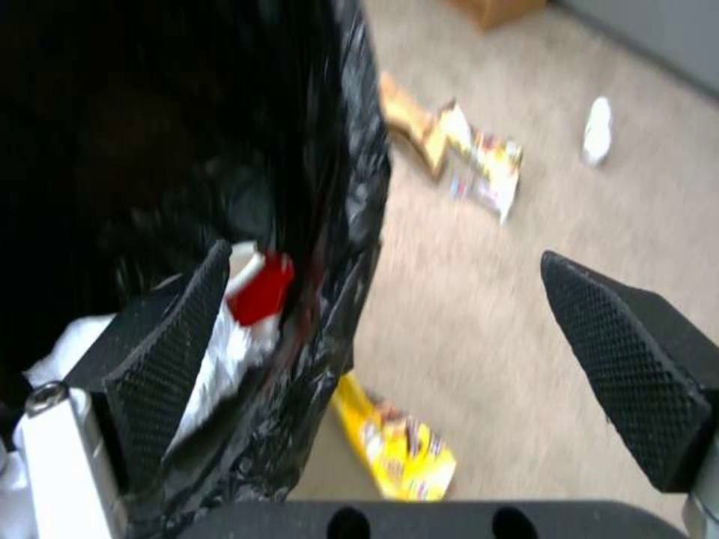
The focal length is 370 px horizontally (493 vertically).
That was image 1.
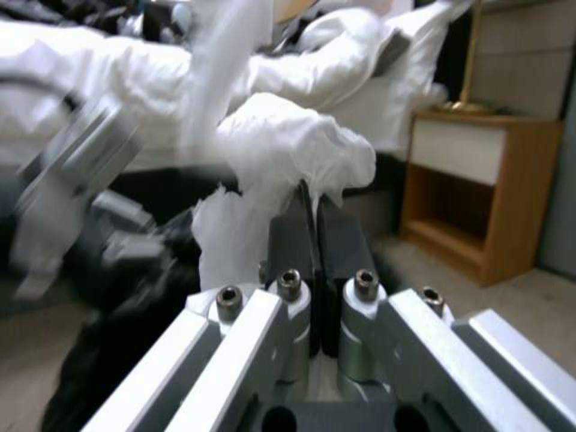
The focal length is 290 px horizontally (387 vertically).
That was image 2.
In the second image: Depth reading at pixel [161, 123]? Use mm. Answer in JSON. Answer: {"value_mm": 683}
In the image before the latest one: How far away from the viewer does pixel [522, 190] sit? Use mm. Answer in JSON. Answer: {"value_mm": 655}
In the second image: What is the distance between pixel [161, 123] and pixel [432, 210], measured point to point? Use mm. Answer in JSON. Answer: {"value_mm": 1095}
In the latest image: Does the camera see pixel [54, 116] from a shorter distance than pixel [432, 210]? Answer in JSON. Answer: {"value": true}
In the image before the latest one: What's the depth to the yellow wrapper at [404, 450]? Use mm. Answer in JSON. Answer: {"value_mm": 398}
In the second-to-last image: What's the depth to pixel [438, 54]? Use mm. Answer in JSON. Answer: {"value_mm": 880}
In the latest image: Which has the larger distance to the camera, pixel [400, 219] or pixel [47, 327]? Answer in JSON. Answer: {"value": "pixel [400, 219]"}
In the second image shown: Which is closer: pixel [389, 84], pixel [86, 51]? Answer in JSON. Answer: {"value": "pixel [86, 51]"}
